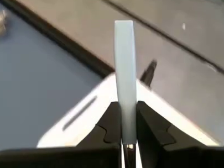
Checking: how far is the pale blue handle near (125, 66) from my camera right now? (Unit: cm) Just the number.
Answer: 11.5
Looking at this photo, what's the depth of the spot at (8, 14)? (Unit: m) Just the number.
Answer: 0.340
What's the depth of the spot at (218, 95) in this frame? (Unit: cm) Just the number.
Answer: 145.1
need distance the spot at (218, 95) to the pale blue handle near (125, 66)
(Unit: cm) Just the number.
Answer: 158.4
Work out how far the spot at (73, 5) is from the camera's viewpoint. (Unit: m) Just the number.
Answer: 1.680
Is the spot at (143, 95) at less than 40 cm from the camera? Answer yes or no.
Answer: yes
